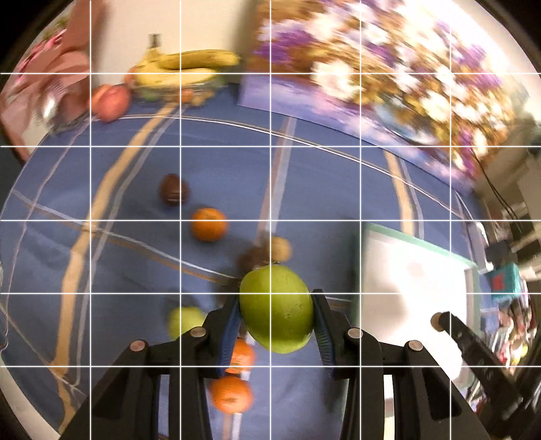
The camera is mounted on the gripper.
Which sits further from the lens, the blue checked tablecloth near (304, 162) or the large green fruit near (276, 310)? blue checked tablecloth
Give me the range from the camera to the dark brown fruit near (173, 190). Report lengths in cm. 20.7
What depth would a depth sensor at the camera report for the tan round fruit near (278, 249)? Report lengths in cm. 20.7
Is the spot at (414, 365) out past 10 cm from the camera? No.
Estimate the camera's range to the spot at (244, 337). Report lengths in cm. 18.4
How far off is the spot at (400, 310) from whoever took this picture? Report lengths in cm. 22.0
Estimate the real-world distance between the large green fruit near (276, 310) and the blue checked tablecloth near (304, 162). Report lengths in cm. 24.1
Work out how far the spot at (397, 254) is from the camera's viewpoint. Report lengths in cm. 25.0
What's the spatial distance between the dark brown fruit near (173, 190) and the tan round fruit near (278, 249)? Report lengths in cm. 13.2
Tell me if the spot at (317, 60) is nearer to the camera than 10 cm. No.
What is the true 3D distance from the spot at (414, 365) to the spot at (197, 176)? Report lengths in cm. 27.1
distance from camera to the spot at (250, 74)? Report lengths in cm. 26.9
